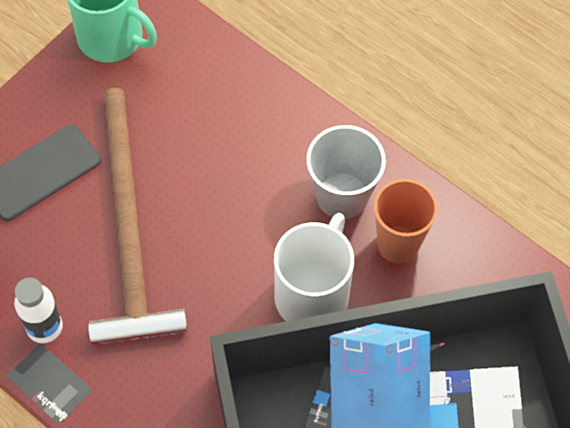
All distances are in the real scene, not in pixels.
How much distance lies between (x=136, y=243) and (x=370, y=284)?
28.1 centimetres

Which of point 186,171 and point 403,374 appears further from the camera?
point 186,171

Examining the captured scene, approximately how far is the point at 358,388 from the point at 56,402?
0.40 meters

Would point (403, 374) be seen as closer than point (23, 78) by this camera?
Yes

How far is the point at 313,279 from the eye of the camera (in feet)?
5.17

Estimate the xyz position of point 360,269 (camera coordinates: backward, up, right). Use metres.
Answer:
(-1.585, -0.066, 0.090)

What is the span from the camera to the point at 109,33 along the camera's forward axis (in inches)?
65.04

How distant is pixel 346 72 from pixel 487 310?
1207mm

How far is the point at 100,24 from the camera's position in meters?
1.63

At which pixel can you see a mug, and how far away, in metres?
[109,28], 1.642 metres

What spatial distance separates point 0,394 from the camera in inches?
92.07

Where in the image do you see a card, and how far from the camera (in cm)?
(49,383), 152.0 cm

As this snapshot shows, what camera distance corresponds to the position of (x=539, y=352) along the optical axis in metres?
1.52

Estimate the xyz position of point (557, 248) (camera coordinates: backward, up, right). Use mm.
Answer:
(-2468, -64, 504)

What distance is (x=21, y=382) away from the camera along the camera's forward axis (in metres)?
1.52

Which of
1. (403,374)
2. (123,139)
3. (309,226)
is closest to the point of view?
(403,374)

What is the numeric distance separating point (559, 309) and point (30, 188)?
0.65 metres

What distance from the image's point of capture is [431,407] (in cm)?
137.6

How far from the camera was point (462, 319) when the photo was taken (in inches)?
59.14
